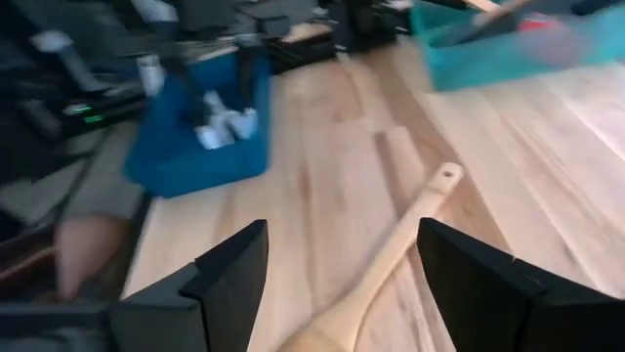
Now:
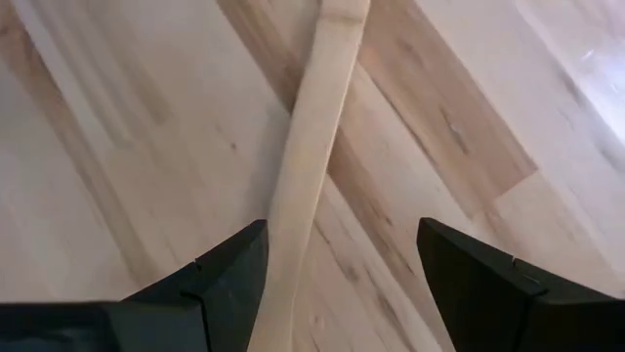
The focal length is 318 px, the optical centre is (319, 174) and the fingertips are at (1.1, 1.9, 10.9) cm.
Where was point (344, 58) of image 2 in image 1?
[430, 207]
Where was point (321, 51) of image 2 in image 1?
[420, 201]
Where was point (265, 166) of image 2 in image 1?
[379, 240]
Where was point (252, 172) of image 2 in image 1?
[372, 241]
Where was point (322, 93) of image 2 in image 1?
[415, 218]
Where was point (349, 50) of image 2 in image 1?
[434, 204]
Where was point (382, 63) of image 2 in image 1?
[451, 215]
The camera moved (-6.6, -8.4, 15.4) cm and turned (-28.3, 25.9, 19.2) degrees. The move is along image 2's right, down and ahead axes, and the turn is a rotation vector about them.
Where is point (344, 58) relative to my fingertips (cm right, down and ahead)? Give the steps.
In image 1: (430, 207)
Lens distortion: small
Without the rotation = (430, 207) rotated by (28.3, -25.9, -19.2) degrees = (261, 30)
Disparity in x = 261 - 344 = -83 px
Pixels from centre = 261 - 319 = -58 px
Depth = (focal length · move right - pixels from centre · move ahead) / disparity = (318 · (-6.6) - (-58) · 15.4) / (-83) = (-2098.8 - (-893.2)) / (-83) = -1205.6 / (-83) = 14.5 cm
Right of the camera = (x - centre x) · depth / focal length = (344 - 319) · 14.5 / 318 = 1.1 cm
Down from the camera = (y - centre y) · depth / focal length = (58 - 174) · 14.5 / 318 = -5.3 cm
From the fingertips = (right, down, depth) - fingertips = (1.1, -5.3, 14.5) - (1.1, 1.9, 10.9) = (0.0, -7.2, 3.6) cm
Between the fingers? no
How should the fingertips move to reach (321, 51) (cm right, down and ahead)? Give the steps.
In image 1: (420, 201)
Lens distortion: small
Without the rotation = (420, 201) rotated by (28.3, -25.9, -19.2) degrees = (250, 26)
Disparity in x = 250 - 321 = -71 px
Pixels from centre = 250 - 319 = -69 px
Depth = (focal length · move right - pixels from centre · move ahead) / disparity = (318 · (-6.6) - (-69) · 15.4) / (-71) = (-2098.8 - (-1062.6)) / (-71) = -1036.2 / (-71) = 14.6 cm
Right of the camera = (x - centre x) · depth / focal length = (321 - 319) · 14.6 / 318 = 0.1 cm
Down from the camera = (y - centre y) · depth / focal length = (51 - 174) · 14.6 / 318 = -5.6 cm
From the fingertips = (right, down, depth) - fingertips = (0.1, -5.6, 14.6) - (1.1, 1.9, 10.9) = (-1.0, -7.5, 3.7) cm
Between the fingers? no
